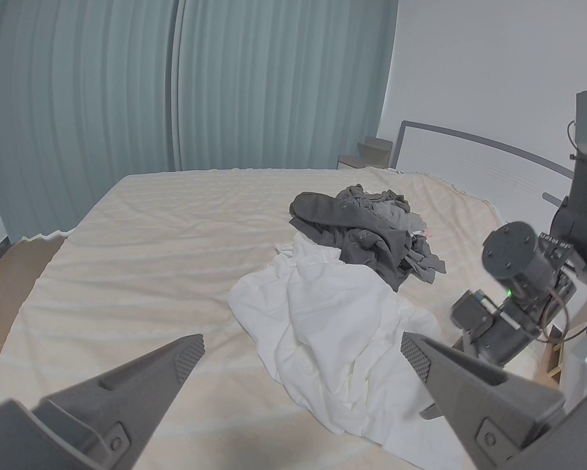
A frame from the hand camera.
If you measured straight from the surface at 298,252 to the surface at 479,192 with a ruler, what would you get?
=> 129.8 cm
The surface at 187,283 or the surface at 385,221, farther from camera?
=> the surface at 385,221
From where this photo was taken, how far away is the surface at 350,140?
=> 178.8 cm
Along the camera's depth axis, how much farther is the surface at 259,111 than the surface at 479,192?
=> 31.7 cm
